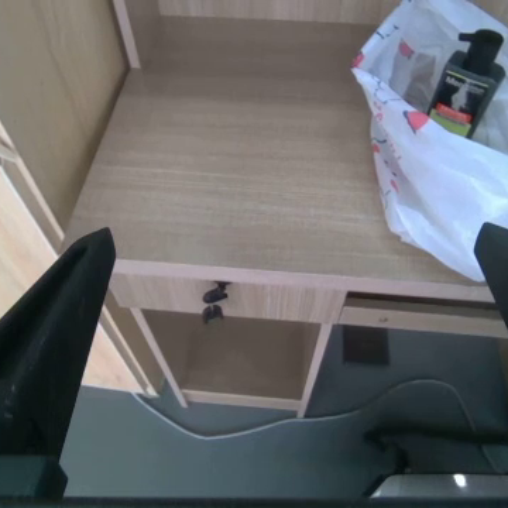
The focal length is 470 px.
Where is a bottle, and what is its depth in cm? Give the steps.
Location: (470, 79)
Edges: (445, 68), (494, 91)
Span in pixels = sqrt((494 - 445)^2 + (91 - 68)^2) = 54 px
Actual span: about 5.7 cm
Depth = focal length * actual span / span in pixels = 470 * 5.7 / 54 = 49.6 cm
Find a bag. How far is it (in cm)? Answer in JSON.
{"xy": [457, 182], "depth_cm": 42.2}
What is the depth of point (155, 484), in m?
1.006
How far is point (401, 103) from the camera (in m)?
0.465
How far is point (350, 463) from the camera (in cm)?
101.6
